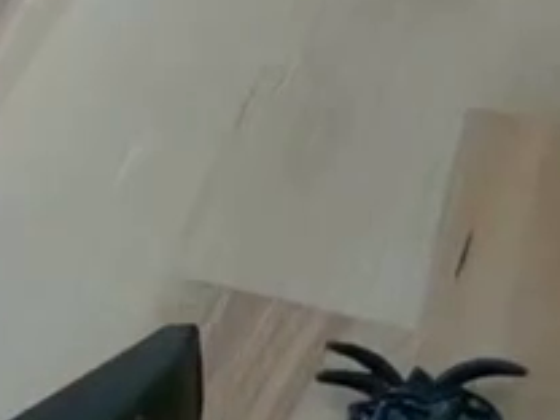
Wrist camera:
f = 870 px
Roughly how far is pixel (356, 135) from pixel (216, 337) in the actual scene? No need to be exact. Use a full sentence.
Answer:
Pixel (356, 135) and pixel (216, 337) are 2 inches apart.
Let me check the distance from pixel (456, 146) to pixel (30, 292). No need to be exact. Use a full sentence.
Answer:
The distance of pixel (456, 146) from pixel (30, 292) is about 3 inches.
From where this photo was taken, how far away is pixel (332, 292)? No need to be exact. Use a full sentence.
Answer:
From where the picture was taken, pixel (332, 292) is about 6 inches away.
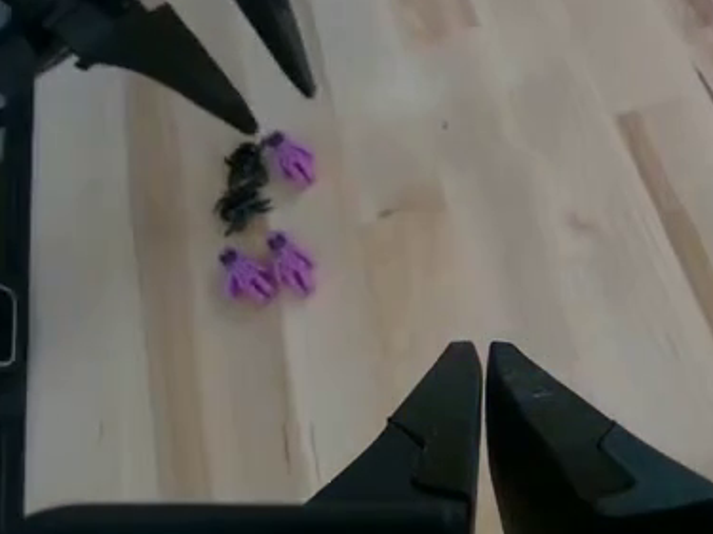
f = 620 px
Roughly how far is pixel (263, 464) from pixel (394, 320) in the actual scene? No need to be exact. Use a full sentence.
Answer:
Pixel (263, 464) and pixel (394, 320) are 3 inches apart.
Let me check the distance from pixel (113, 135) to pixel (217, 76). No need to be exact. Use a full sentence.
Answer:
The distance of pixel (113, 135) from pixel (217, 76) is about 4 inches.
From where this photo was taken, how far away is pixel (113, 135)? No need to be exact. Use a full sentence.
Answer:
From where the picture was taken, pixel (113, 135) is about 15 inches away.
